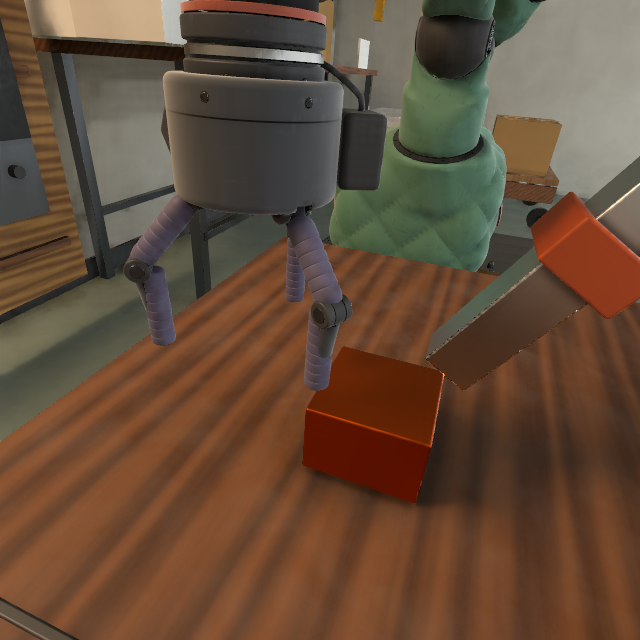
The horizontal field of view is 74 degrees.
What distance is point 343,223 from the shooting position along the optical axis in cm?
88.8

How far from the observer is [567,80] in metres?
4.698

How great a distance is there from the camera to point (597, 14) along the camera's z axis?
437.2 centimetres

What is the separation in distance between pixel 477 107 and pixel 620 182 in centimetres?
56.1

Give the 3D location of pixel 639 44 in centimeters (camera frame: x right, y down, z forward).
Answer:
(329.7, -284.3, 436.7)

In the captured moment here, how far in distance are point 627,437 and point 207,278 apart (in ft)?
6.814

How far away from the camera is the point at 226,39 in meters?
0.165

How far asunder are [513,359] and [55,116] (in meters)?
2.461

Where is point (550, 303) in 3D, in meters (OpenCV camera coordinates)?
(0.129, -0.009, 0.238)

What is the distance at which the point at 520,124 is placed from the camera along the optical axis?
3.627 meters

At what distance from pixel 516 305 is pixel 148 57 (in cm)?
198.5

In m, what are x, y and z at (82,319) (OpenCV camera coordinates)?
(-1.166, -0.002, 2.078)

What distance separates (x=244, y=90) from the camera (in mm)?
164

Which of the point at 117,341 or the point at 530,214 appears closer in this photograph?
the point at 117,341

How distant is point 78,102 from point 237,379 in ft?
7.311

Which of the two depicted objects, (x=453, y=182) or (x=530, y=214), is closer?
(x=453, y=182)

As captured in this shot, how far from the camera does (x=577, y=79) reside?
15.304 ft

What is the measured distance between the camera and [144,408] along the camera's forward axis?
384 millimetres

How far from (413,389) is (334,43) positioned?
20.021 ft

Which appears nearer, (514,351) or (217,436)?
(514,351)

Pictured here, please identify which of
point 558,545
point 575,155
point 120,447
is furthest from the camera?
point 575,155

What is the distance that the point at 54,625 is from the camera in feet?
0.768

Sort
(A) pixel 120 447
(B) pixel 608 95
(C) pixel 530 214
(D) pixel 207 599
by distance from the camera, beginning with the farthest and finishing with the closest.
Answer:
(B) pixel 608 95, (C) pixel 530 214, (A) pixel 120 447, (D) pixel 207 599
